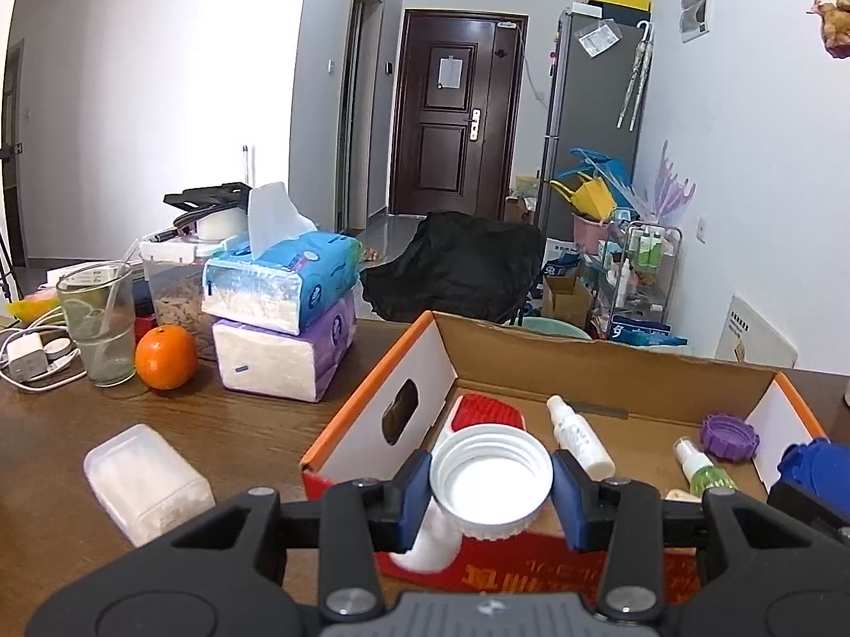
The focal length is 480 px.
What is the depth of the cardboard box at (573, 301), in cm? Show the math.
Actual size ~ 23.9 cm
Opposite edges: (543, 293), (590, 306)
Size in the image = sqrt((590 - 543)**2 + (306 - 293)**2) = 49 px
Depth = focal length * actual size / size in the image = 480 * 23.9 / 49 = 234.1 cm
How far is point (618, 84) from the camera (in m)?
2.544
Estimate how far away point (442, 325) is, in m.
0.425
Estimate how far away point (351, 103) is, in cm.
327.5
